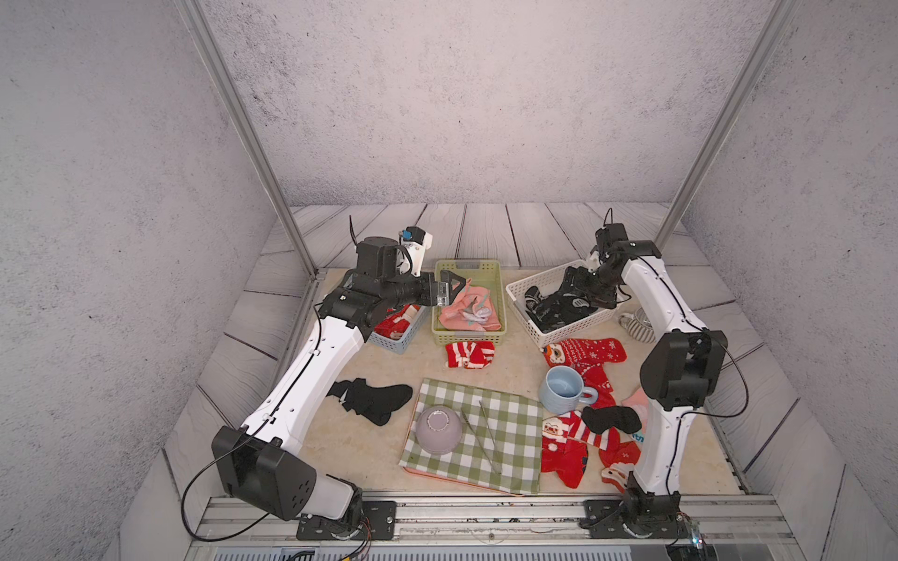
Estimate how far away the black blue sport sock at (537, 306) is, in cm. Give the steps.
Edge pixels: (524, 293), (550, 319)
Real span ~ 11.1 cm
Span in pixels = sqrt((550 - 524)**2 + (319 - 293)**2) = 37 px
Focal length ~ 350 px
Depth = focal length * real span / span in pixels = 350 * 11.1 / 37 = 105.0 cm
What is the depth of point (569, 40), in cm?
77.0
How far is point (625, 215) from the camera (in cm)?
111.3
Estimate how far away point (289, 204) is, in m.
1.072
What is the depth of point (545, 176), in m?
1.015
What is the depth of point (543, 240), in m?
1.189
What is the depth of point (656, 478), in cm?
62.5
